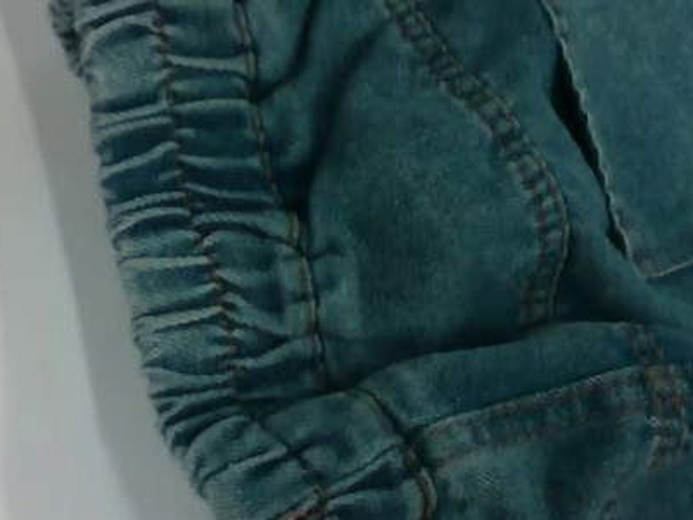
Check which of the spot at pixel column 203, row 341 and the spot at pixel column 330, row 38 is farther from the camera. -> spot at pixel column 330, row 38
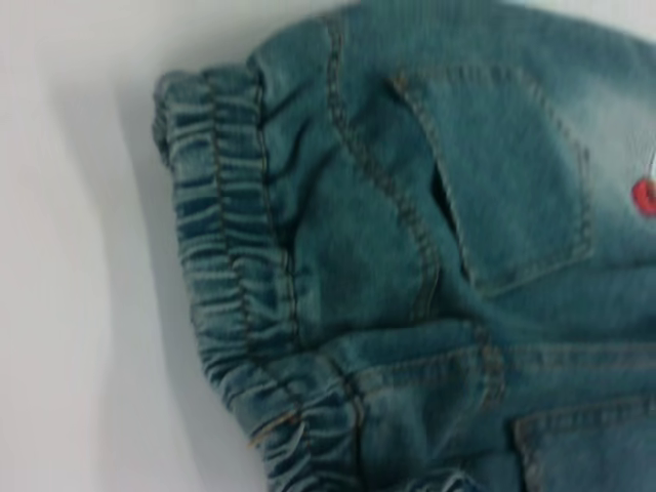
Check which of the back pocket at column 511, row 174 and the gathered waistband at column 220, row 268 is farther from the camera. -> back pocket
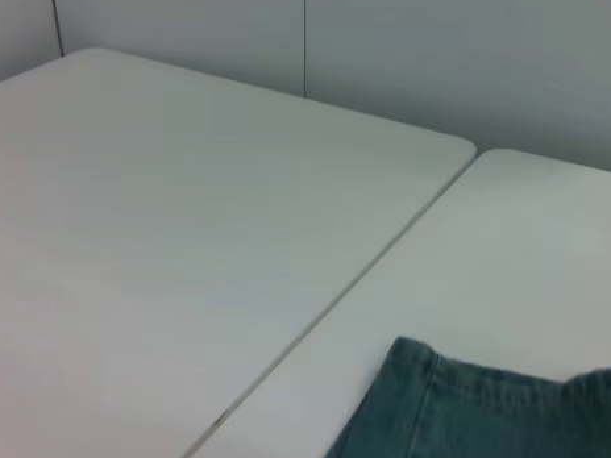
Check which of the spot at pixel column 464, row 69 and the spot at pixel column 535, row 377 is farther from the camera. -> spot at pixel column 464, row 69
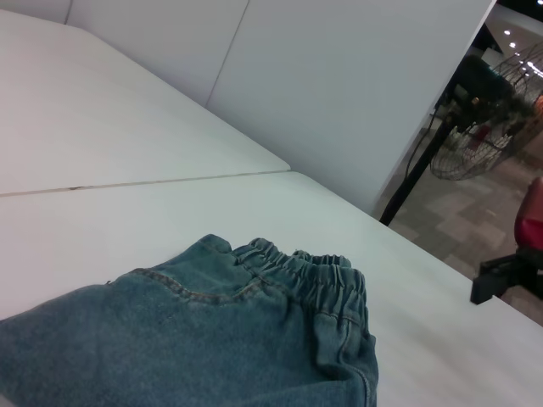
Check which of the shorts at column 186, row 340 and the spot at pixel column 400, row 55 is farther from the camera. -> spot at pixel column 400, row 55
